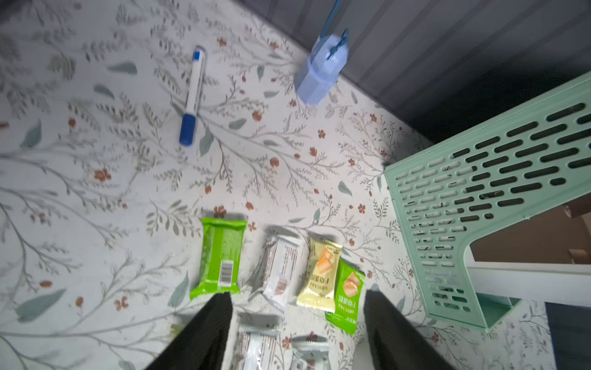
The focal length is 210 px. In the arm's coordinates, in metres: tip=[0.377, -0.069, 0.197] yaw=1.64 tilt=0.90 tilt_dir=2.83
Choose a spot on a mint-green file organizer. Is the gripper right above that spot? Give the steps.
Mint-green file organizer: pixel (479, 199)
Going straight down, the gripper lands at: (233, 279)
Error right in the image ≈ 0.294 m
Error up in the image ≈ 0.092 m
Image right, in the arm's axes = (cos(yaw), sin(yaw)) = (cos(1.64), sin(1.64)) = (-0.069, 0.998)
Image up, in the arm's axes = (-sin(yaw), cos(yaw)) = (-0.998, -0.069)
Move = error right × image right + error up × image up = 0.294 × (-0.069, 0.998) + 0.092 × (-0.998, -0.069) = (-0.112, 0.287) m
New position = tip + move = (0.377, -0.069) + (-0.112, 0.287) = (0.265, 0.218) m
Distance to move = √((-0.112)² + 0.287²) = 0.308 m
Lined up (within 0.02 m)? 0.308 ≥ 0.02, so no
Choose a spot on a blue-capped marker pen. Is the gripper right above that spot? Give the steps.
Blue-capped marker pen: pixel (193, 96)
Going straight down, the gripper lands at: (233, 279)
Error right in the image ≈ -0.074 m
Error up in the image ≈ 0.214 m
Image right, in the arm's axes = (cos(yaw), sin(yaw)) = (cos(1.64), sin(1.64)) = (-0.069, 0.998)
Image up, in the arm's axes = (-sin(yaw), cos(yaw)) = (-0.998, -0.069)
Move = error right × image right + error up × image up = -0.074 × (-0.069, 0.998) + 0.214 × (-0.998, -0.069) = (-0.208, -0.089) m
New position = tip + move = (0.377, -0.069) + (-0.208, -0.089) = (0.169, -0.158) m
Distance to move = √((-0.208)² + (-0.089)²) = 0.226 m
Lined up (within 0.02 m)? 0.226 ≥ 0.02, so no
